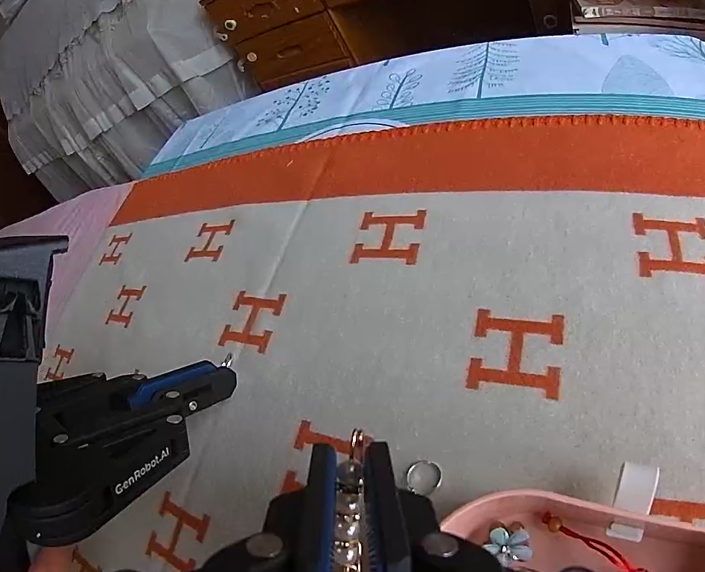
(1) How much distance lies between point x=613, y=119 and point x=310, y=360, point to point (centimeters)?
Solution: 26.3
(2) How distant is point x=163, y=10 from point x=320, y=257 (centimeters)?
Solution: 127.6
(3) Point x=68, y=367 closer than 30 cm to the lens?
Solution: nope
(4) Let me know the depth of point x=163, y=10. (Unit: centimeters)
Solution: 111.2
